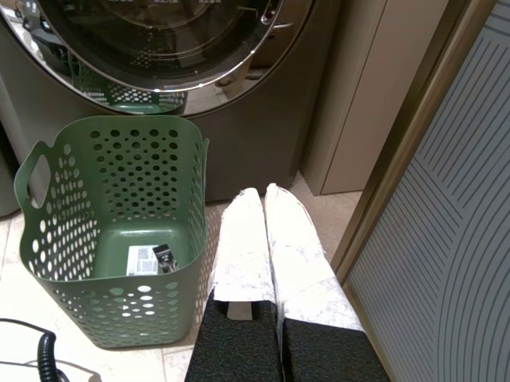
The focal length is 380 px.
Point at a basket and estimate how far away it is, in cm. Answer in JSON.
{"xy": [110, 237], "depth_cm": 92.2}
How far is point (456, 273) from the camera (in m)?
0.487
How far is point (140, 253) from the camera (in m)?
0.909
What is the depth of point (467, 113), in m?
0.432
